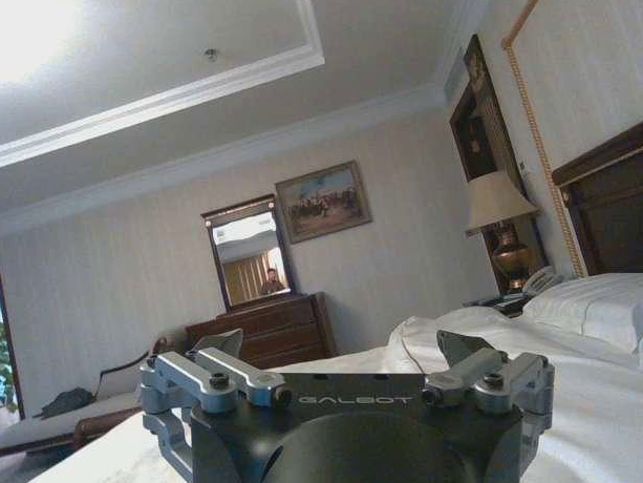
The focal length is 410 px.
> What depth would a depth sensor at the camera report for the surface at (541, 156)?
2.16 m
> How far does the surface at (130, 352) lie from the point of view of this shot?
3.95 m
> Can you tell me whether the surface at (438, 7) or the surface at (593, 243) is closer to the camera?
The surface at (593, 243)
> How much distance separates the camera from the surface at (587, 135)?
1.73 m
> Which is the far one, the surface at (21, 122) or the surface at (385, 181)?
The surface at (385, 181)
